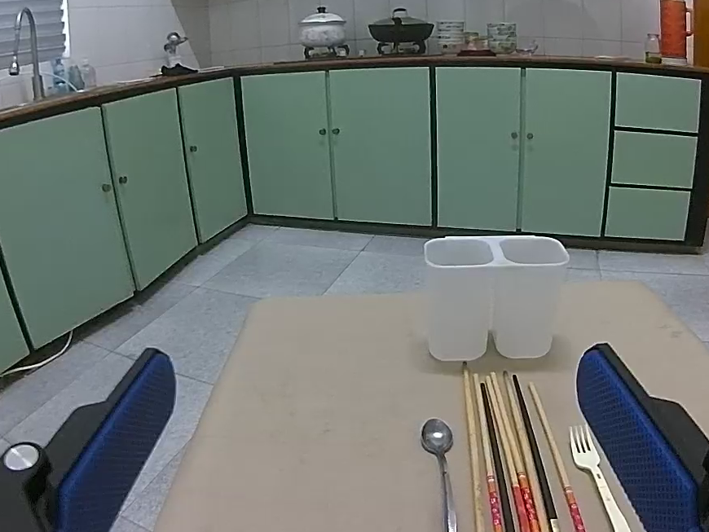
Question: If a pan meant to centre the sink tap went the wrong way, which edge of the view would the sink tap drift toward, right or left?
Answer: left

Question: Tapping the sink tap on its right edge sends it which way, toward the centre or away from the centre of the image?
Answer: away from the centre

